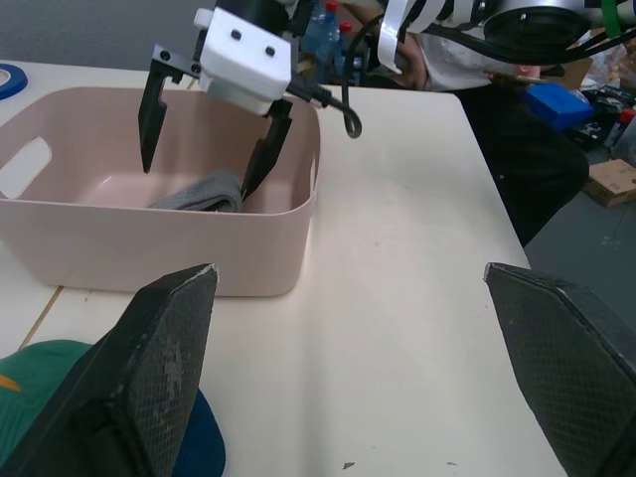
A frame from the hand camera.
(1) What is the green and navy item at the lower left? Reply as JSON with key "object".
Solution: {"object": "cap"}
(2) Need depth of the grey socks at pixel (204, 194) from the camera. Use millimetres.
Solution: 321
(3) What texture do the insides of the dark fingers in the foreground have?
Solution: They have a fine, grid-like bumpy texture.
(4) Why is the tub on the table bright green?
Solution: It isn't; it's pale pink.
(5) When you look at this photo, can you tell me which of the two, the spot at pixel (61, 146) or the spot at pixel (575, 461), is positioned farther away from the camera that took it?
Solution: spot at pixel (61, 146)
(6) Which lies at a shorter distance from the camera: the spot at pixel (267, 340) or the spot at pixel (196, 275)?
Solution: spot at pixel (196, 275)
(7) Check whether the distance from the camera to the spot at pixel (423, 312) exceeds 500 millimetres.
Solution: No
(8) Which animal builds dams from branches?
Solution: The beaver
